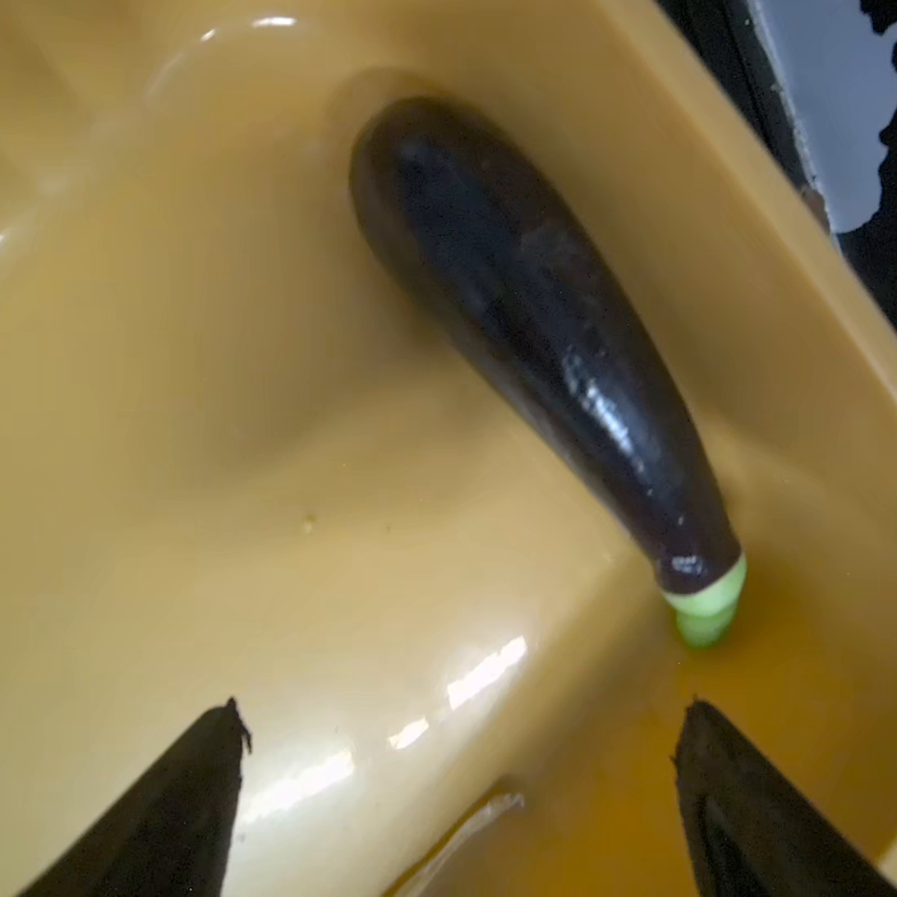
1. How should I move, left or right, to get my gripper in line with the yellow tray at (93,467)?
Left, as far as I can tell.
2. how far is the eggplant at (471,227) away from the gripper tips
0.093 m in a straight line.
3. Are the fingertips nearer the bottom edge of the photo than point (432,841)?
No.
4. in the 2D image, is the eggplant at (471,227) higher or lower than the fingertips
In the 2D image, the eggplant at (471,227) appears higher than the fingertips.
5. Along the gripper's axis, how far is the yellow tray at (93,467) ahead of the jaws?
Roughly 0.059 m ahead of the tips.
